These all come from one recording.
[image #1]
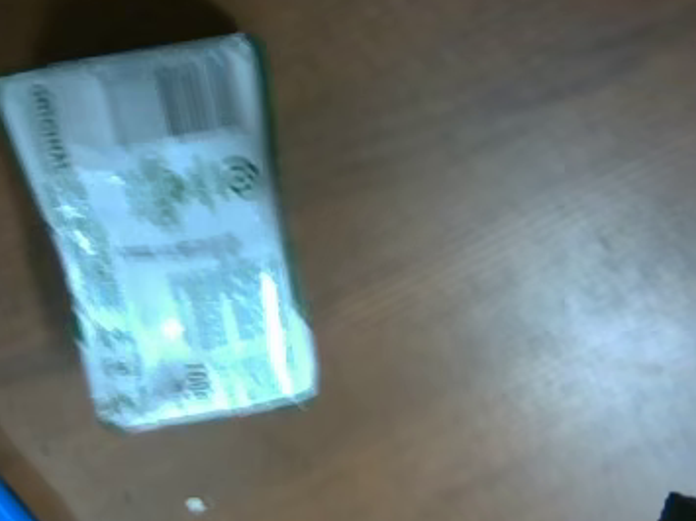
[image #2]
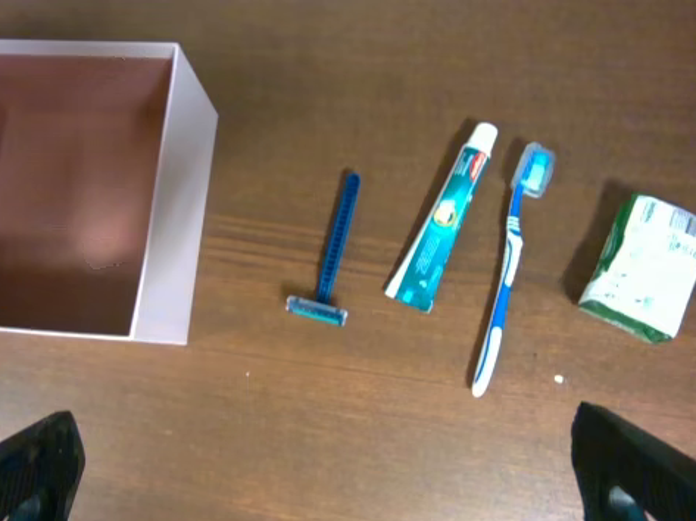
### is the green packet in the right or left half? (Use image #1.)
Left.

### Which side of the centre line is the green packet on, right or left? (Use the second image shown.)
Right.

